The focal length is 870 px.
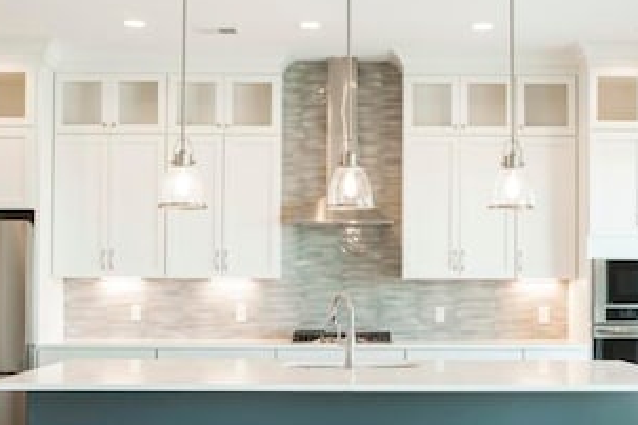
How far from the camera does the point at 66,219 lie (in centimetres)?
616

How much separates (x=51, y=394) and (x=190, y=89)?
294cm

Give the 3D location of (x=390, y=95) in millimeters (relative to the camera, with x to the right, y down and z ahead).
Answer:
(527, -846, 6379)

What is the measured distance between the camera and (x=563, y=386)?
134 inches

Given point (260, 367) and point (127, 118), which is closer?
point (260, 367)

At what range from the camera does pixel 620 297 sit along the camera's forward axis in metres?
5.57

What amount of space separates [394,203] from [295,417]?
274cm

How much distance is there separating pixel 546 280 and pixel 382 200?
51.5 inches

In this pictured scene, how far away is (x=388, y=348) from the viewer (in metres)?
5.69

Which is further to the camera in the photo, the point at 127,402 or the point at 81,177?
the point at 81,177

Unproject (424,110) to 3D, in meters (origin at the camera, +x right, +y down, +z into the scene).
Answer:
(0.75, -0.72, 6.15)

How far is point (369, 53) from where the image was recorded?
613 centimetres

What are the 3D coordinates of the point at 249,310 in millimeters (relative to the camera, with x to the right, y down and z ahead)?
(-499, 712, 6312)

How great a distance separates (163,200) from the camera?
12.9 ft

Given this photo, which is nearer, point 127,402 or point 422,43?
point 127,402

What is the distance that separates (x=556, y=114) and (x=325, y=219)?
1787 mm

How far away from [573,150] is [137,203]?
3041 millimetres

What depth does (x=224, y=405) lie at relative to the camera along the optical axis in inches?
150

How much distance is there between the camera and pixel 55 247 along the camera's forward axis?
613cm

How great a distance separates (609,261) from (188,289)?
2.97m

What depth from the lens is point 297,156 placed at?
6.35 meters
